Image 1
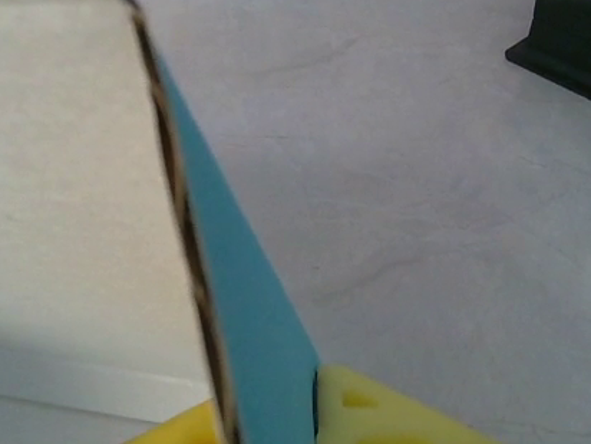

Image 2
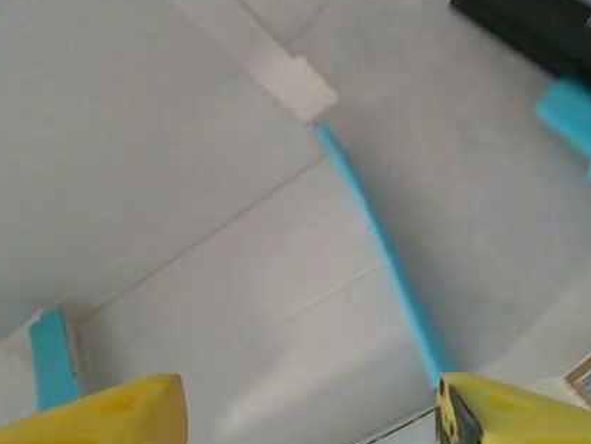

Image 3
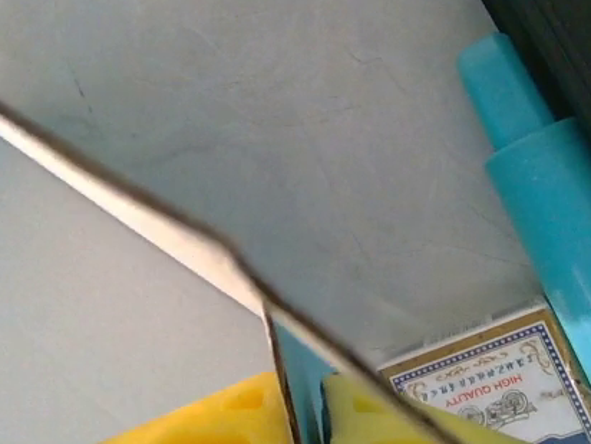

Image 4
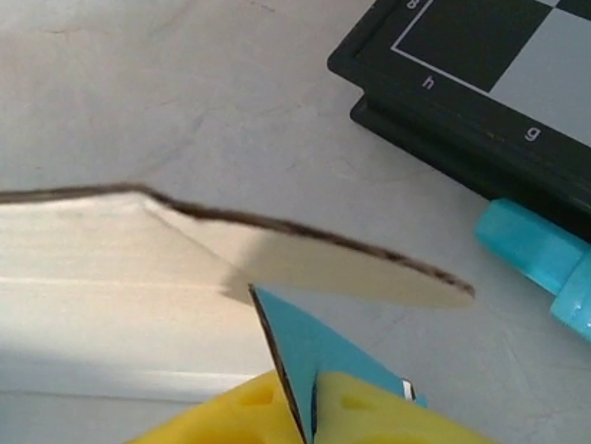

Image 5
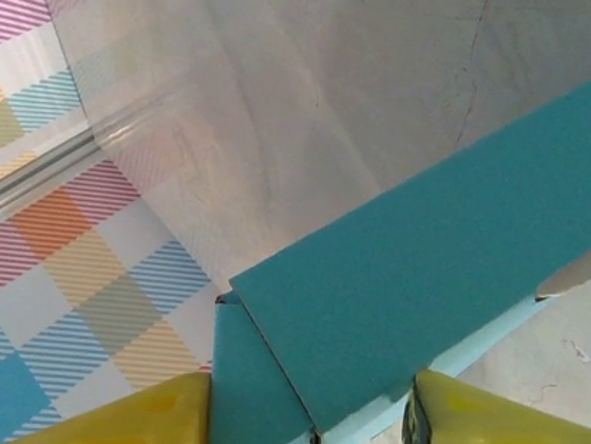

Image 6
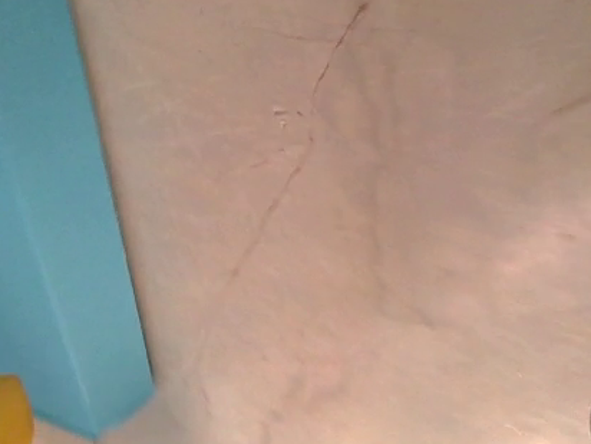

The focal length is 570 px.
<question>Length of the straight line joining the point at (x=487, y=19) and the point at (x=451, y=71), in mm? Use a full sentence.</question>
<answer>The estimated distance from the point at (x=451, y=71) to the point at (x=487, y=19) is 13 mm.</answer>
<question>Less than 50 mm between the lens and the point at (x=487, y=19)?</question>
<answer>no</answer>
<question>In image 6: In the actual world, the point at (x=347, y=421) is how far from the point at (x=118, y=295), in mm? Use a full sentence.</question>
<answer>Taking depth into account, the point at (x=347, y=421) and the point at (x=118, y=295) are 93 mm apart.</answer>
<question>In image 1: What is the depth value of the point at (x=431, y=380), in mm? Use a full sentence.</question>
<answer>The distance from the camera to the point at (x=431, y=380) is 171 mm.</answer>
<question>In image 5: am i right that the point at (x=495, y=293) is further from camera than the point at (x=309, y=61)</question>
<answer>no</answer>
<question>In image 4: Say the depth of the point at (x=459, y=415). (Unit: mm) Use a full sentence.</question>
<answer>The point at (x=459, y=415) sits 196 mm from the camera.</answer>
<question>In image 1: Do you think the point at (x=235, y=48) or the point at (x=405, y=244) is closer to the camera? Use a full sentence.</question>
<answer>Of the point at (x=405, y=244) and the point at (x=235, y=48), the one nearer the lens is the point at (x=405, y=244).</answer>
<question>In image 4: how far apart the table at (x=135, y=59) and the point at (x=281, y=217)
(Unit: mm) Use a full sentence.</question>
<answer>The table at (x=135, y=59) and the point at (x=281, y=217) are 133 mm apart.</answer>
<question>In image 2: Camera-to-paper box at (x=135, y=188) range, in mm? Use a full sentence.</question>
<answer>Relative to the camera, the paper box at (x=135, y=188) sits at a depth of 269 mm.</answer>
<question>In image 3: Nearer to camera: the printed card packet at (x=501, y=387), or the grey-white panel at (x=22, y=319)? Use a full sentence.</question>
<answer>Between the printed card packet at (x=501, y=387) and the grey-white panel at (x=22, y=319), the lens is nearest to the printed card packet.</answer>
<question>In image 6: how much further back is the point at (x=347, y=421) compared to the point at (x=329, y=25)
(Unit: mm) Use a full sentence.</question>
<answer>The distance from the camera to the point at (x=347, y=421) exceeds that to the point at (x=329, y=25) by 82 mm.</answer>
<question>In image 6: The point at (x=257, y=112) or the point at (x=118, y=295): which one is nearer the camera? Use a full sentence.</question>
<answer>Of the point at (x=257, y=112) and the point at (x=118, y=295), the shallower in depth is the point at (x=257, y=112).</answer>
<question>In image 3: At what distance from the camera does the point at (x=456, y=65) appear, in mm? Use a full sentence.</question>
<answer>From the look of it, the point at (x=456, y=65) is 184 mm from the camera.</answer>
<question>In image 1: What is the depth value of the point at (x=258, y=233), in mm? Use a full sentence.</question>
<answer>The depth of the point at (x=258, y=233) is 216 mm.</answer>
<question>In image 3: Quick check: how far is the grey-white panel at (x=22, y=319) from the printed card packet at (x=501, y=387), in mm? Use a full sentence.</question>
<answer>In the real scene, the grey-white panel at (x=22, y=319) and the printed card packet at (x=501, y=387) are separated by 202 mm, point to point.</answer>
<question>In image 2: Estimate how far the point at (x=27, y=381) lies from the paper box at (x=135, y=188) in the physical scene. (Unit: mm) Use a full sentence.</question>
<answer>Taking depth into account, the paper box at (x=135, y=188) and the point at (x=27, y=381) are 172 mm apart.</answer>
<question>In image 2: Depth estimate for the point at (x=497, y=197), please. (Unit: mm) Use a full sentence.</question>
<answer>The point at (x=497, y=197) appears at a camera distance of 243 mm.</answer>
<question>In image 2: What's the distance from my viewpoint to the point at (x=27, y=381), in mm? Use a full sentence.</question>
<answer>The point at (x=27, y=381) sits 358 mm from the camera.</answer>
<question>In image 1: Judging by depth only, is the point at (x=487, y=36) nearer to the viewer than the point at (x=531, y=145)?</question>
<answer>no</answer>
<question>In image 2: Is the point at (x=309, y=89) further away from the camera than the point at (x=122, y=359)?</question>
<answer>no</answer>
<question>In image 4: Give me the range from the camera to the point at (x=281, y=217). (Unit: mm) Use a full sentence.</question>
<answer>The distance from the camera to the point at (x=281, y=217) is 243 mm.</answer>
